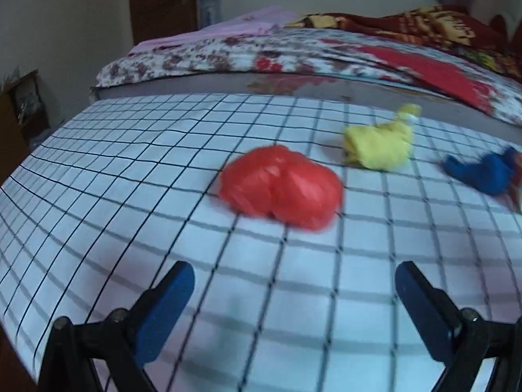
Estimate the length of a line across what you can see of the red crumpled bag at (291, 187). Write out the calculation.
Actual size ≈ 10.6 cm
Edges: (221, 171), (343, 199)
Size in pixels = sqrt((343 - 221)^2 + (199 - 171)^2) = 125 px
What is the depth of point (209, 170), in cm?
25.9
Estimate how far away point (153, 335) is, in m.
0.065
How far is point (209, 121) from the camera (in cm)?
34.8
